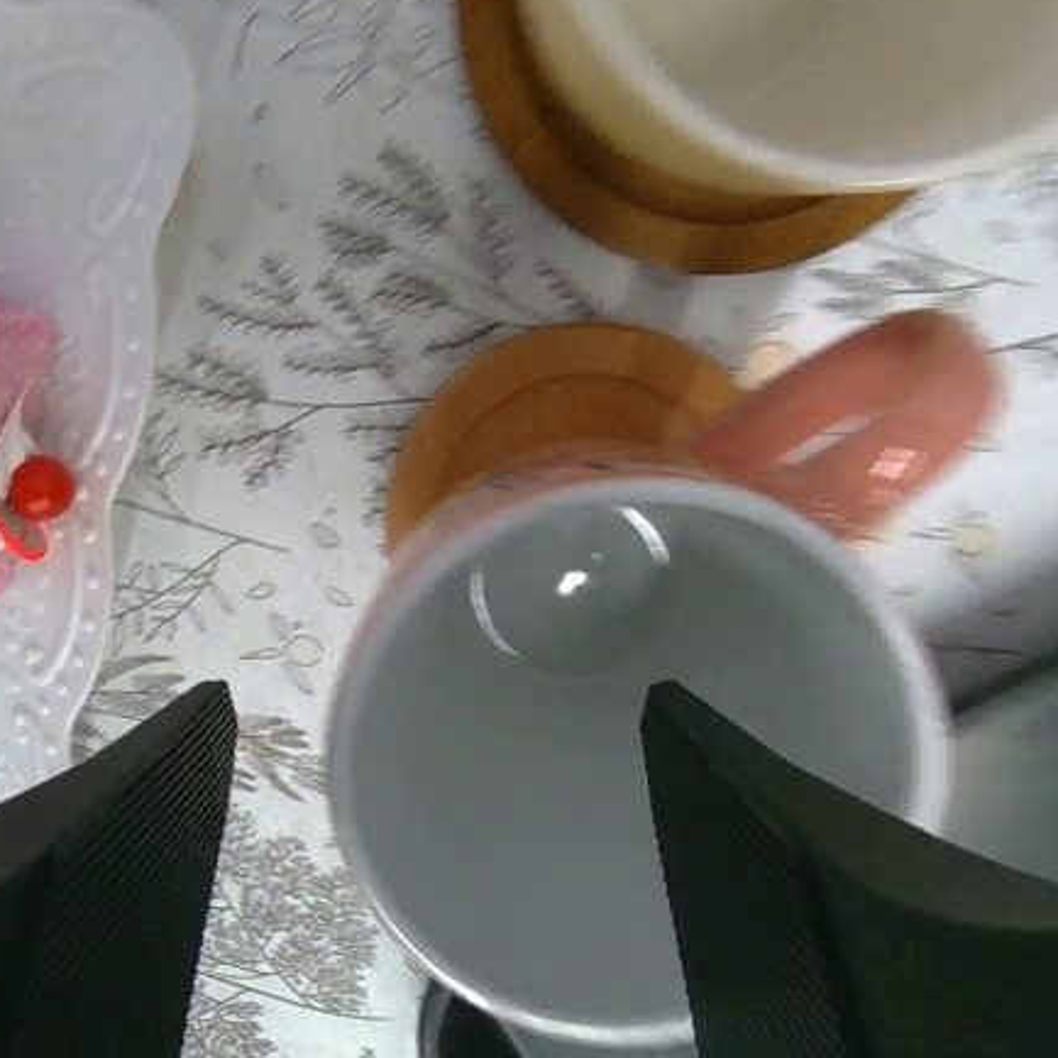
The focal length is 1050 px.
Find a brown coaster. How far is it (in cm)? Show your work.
Pixel: (531, 416)
Edges: (398, 457), (722, 367)
Size in pixels = √((722 - 398)² + (457 - 367)²) = 336 px
True size ≈ 7.4 cm
Depth = focal length · true size / size in pixels = 1050 · 7.4 / 336 = 23.1 cm
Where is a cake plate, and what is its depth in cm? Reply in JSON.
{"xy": [30, 113], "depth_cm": 20.8}
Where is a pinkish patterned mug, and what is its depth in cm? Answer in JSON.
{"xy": [516, 819], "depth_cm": 16.9}
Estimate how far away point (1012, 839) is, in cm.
26.2
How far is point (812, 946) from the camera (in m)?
0.082
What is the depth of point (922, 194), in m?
0.219
